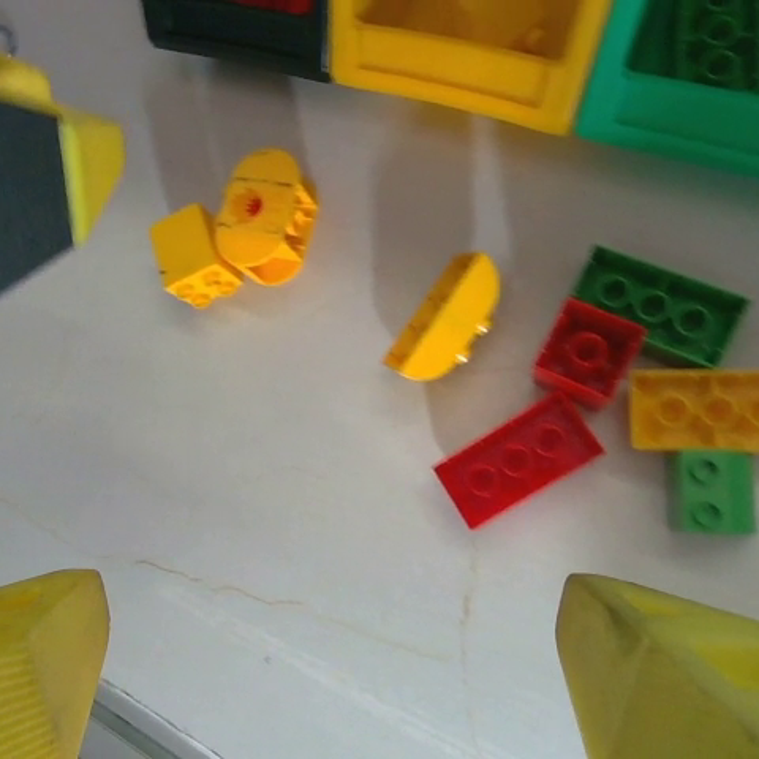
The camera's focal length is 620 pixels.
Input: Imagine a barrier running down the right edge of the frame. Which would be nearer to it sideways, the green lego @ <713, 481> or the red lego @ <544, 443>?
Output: the green lego
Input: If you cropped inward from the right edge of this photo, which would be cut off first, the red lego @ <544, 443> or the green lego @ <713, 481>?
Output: the green lego
